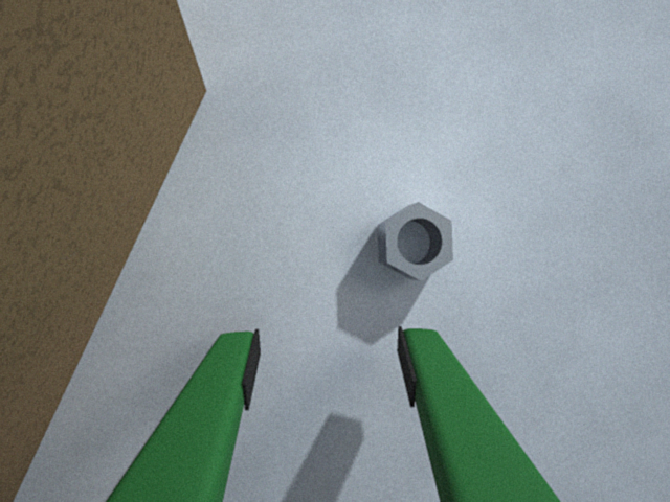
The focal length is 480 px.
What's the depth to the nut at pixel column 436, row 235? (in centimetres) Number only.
9.3
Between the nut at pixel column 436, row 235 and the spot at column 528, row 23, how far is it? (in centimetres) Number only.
5.0
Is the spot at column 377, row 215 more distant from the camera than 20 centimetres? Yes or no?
no
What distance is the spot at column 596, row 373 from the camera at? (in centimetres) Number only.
10.2
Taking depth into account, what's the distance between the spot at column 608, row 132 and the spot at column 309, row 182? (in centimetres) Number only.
6.6
